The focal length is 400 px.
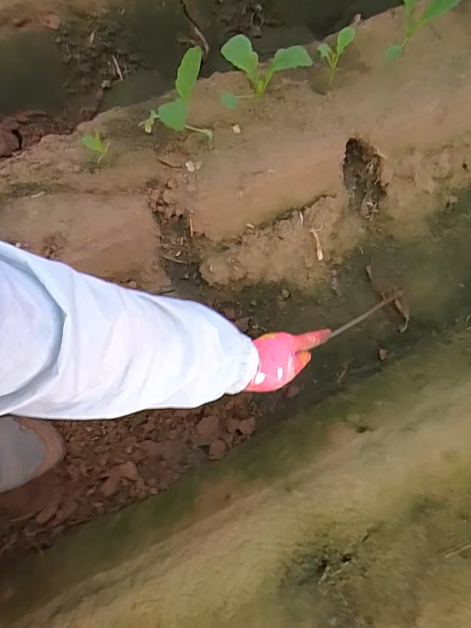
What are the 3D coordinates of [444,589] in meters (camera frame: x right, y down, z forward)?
(0.224, 0.295, 0.433)

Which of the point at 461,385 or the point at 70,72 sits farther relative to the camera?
the point at 70,72

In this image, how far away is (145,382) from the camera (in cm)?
35.0

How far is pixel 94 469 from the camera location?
53.7cm

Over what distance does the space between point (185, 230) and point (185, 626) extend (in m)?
0.482

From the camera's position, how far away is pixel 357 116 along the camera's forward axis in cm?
60.5

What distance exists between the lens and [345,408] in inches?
21.99

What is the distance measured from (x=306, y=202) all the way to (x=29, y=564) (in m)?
0.618

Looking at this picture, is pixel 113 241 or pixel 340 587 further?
pixel 113 241

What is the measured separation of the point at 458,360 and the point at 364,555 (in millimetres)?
288

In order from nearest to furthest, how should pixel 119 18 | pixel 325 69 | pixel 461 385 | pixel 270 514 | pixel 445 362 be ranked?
pixel 270 514
pixel 461 385
pixel 445 362
pixel 325 69
pixel 119 18

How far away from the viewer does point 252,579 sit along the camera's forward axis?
0.427 m

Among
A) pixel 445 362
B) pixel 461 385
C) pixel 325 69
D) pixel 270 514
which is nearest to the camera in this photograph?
pixel 270 514

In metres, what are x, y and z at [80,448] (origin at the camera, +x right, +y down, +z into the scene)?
(-0.217, 0.188, 0.546)

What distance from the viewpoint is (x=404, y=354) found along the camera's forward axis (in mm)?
636

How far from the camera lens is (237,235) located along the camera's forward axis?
1.962 feet

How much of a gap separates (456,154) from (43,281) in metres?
0.664

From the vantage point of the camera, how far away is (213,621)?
1.356ft

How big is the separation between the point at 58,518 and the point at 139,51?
81.7 cm

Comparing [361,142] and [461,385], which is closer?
[461,385]

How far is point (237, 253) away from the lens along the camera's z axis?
1.973ft

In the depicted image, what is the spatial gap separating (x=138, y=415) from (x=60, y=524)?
0.170 meters

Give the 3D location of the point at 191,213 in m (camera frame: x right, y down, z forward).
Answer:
(-0.064, -0.143, 0.566)
